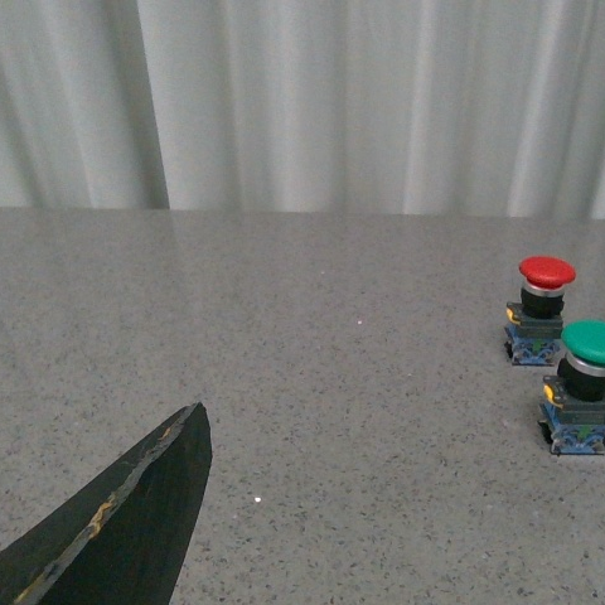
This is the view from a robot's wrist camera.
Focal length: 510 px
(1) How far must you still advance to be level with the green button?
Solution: 14.0 cm more.
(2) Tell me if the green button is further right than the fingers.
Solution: yes
